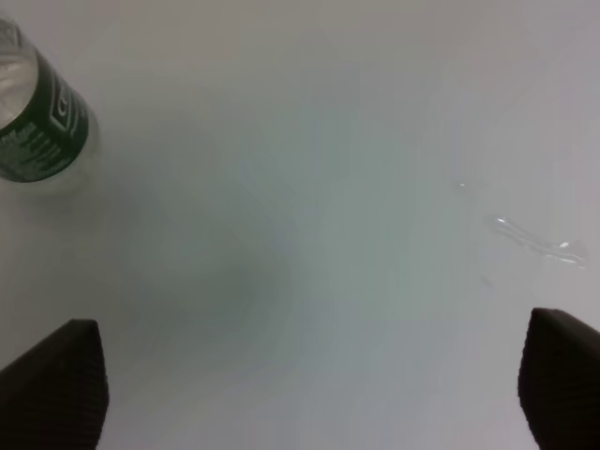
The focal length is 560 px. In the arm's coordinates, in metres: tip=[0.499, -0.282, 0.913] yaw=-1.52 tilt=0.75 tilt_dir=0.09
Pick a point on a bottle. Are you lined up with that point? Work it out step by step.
Bottle: at (49, 127)
Where the gripper would land if it went straight down: (321, 411)
Offset right in the picture: about -0.117 m
Offset up in the picture: about 0.118 m
Picture right, in the arm's axes = (cos(yaw), sin(yaw)) = (cos(-1.52), sin(-1.52)) = (0.051, -0.999)
Picture up, in the arm's axes = (-sin(yaw), cos(yaw)) = (0.999, 0.051)
Move = offset right * picture right + offset up * picture up = -0.117 * (0.051, -0.999) + 0.118 * (0.999, 0.051) = (0.112, 0.123) m
Target = tip + move = (0.499, -0.282) + (0.112, 0.123) = (0.611, -0.159) m
Distance to move = sqrt(0.112^2 + 0.123^2) = 0.166 m
Lined up (within 0.02 m)? 0.166 >= 0.02, so no
